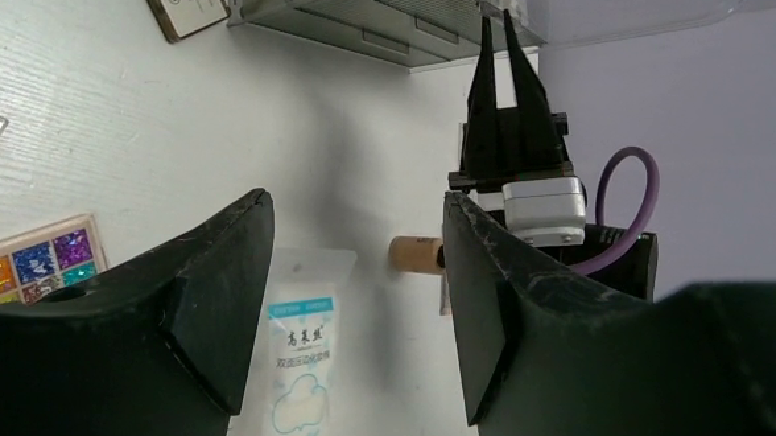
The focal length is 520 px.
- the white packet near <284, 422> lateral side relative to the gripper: left
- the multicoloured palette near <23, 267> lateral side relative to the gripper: left
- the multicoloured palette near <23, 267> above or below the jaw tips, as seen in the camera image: below
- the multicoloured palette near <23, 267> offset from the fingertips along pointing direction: 3.3 cm
